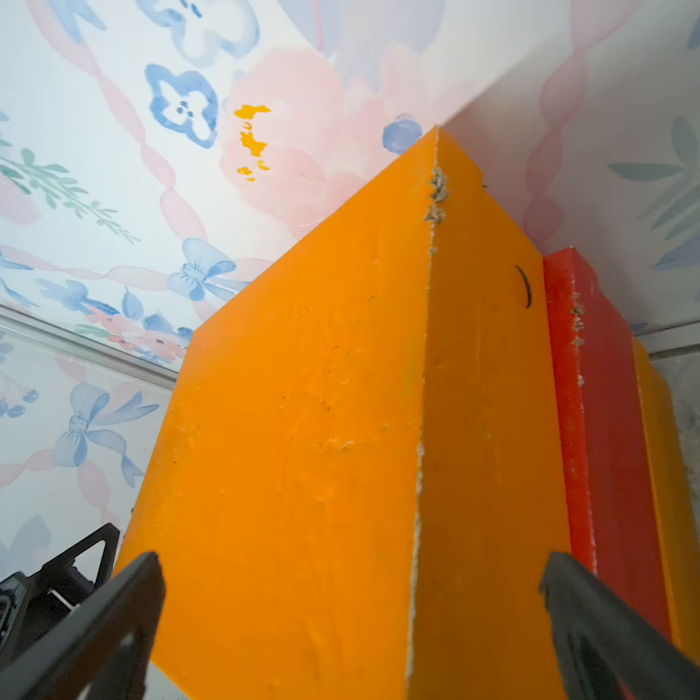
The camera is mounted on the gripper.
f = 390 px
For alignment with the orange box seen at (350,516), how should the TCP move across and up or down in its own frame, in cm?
Left 0.6 cm, down 2.7 cm.
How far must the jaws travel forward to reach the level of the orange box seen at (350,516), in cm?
About 4.1 cm.
